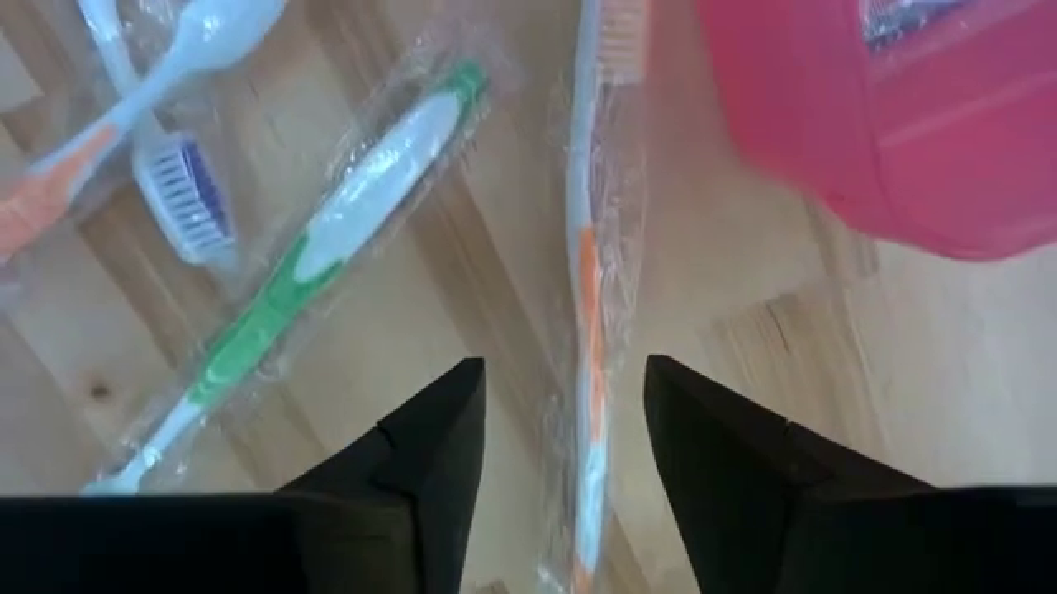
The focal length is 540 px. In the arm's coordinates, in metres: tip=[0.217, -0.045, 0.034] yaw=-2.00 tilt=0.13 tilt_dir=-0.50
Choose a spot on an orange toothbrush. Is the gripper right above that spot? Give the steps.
Orange toothbrush: pixel (585, 281)
Spot straight below the gripper: (560, 322)
Error right in the picture: about 0.007 m
Error up in the picture: about 0.012 m
Picture right, in the arm's axes = (cos(yaw), sin(yaw)) = (cos(-2.00), sin(-2.00)) = (-0.416, -0.909)
Picture up, in the arm's axes = (-sin(yaw), cos(yaw)) = (0.909, -0.416)
Move = error right * picture right + error up * picture up = 0.007 * (-0.416, -0.909) + 0.012 * (0.909, -0.416) = (0.008, -0.011) m
Goal = tip + move = (0.217, -0.045) + (0.008, -0.011) = (0.225, -0.056) m
Distance to move = sqrt(0.008^2 + (-0.011)^2) = 0.014 m
Lined up (within 0.02 m)? 0.014 < 0.02, so yes
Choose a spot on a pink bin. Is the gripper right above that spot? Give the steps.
Pink bin: pixel (900, 124)
Spot straight below the gripper: (560, 322)
Error right in the picture: about 0.089 m
Error up in the picture: about 0.055 m
Picture right, in the arm's axes = (cos(yaw), sin(yaw)) = (cos(-2.00), sin(-2.00)) = (-0.416, -0.909)
Picture up, in the arm's axes = (-sin(yaw), cos(yaw)) = (0.909, -0.416)
Move = error right * picture right + error up * picture up = 0.089 * (-0.416, -0.909) + 0.055 * (0.909, -0.416) = (0.013, -0.104) m
Goal = tip + move = (0.217, -0.045) + (0.013, -0.104) = (0.230, -0.149) m
Distance to move = sqrt(0.013^2 + (-0.104)^2) = 0.105 m
Lined up (within 0.02 m)? 0.105 >= 0.02, so no
